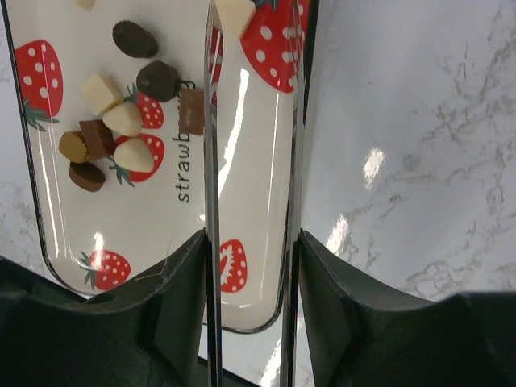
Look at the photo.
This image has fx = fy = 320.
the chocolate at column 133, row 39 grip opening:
24mm.
